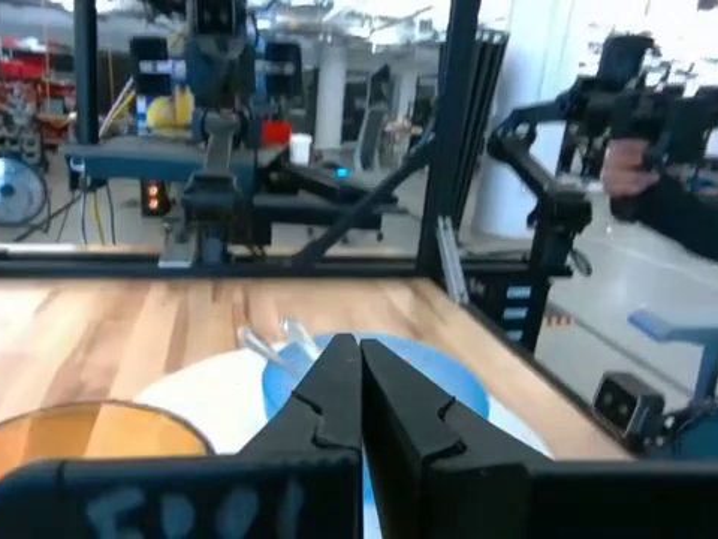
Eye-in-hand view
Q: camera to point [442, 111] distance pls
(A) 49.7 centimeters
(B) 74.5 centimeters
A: B
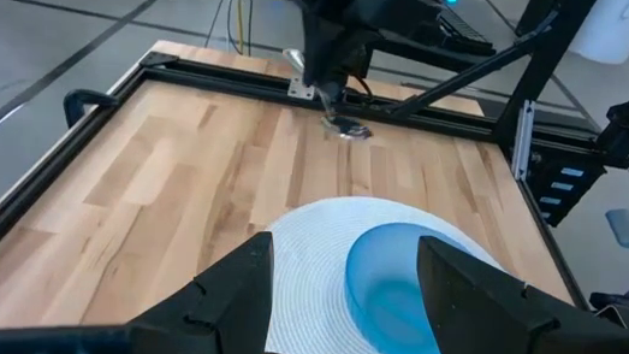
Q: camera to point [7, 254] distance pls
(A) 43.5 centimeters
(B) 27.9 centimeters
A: A
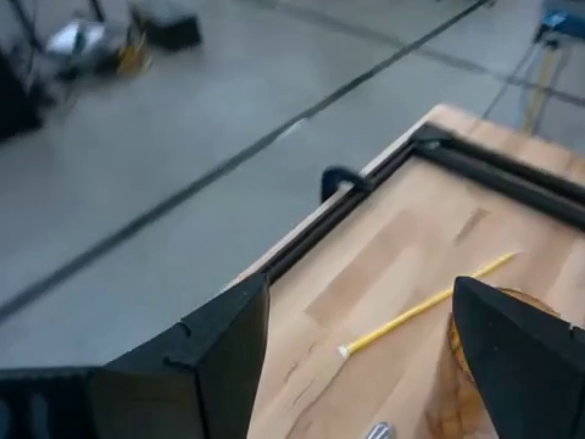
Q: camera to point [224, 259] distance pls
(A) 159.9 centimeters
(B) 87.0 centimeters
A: A
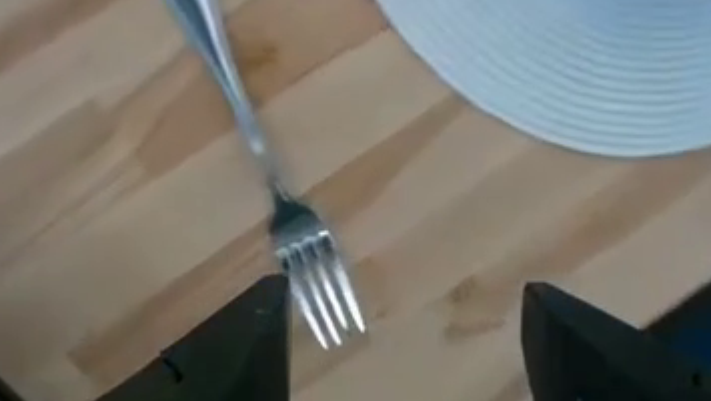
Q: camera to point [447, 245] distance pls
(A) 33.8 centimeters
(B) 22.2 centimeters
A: A
